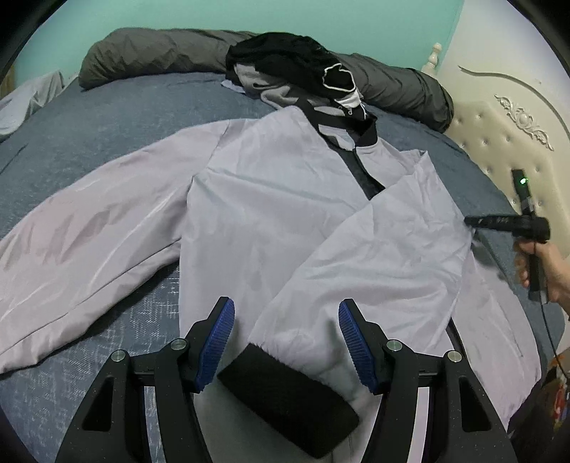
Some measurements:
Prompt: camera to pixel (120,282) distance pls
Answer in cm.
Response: Roughly 12.9cm.

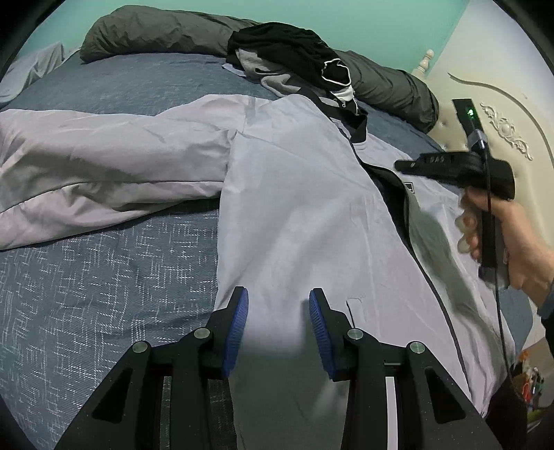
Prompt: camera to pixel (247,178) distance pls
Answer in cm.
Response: Roughly 16.8cm.

